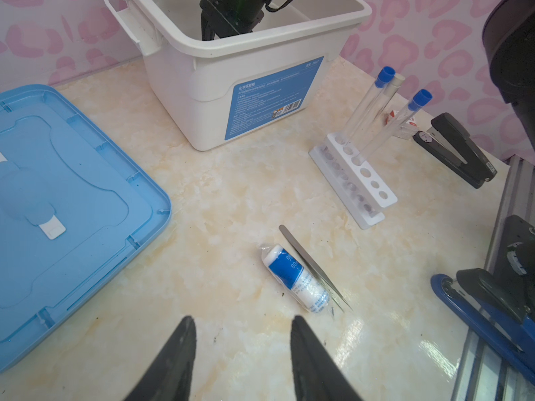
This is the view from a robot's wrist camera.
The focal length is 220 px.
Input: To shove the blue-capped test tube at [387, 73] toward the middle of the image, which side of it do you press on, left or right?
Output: right
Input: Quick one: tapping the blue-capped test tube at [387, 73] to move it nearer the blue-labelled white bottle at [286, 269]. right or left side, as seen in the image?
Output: right
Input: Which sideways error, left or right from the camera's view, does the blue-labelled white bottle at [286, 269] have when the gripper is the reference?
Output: right
